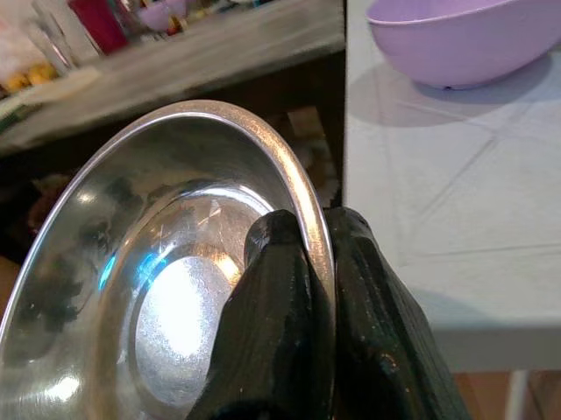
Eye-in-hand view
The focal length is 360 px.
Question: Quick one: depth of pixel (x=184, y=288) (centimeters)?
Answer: From where the picture was taken, pixel (x=184, y=288) is about 14.7 centimeters away.

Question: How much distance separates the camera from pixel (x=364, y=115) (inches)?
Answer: In this image, the depth of pixel (x=364, y=115) is roughly 10.9 inches.

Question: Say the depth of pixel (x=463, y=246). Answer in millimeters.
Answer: The range from the camera to pixel (x=463, y=246) is 158 millimeters.

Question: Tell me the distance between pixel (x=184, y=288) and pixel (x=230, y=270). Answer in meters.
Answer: A straight line from pixel (x=184, y=288) to pixel (x=230, y=270) would be 0.025 meters long.

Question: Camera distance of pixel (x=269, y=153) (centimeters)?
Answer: The distance between the lens and pixel (x=269, y=153) is 9.2 centimeters.

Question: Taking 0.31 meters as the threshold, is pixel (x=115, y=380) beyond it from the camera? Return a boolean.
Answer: False

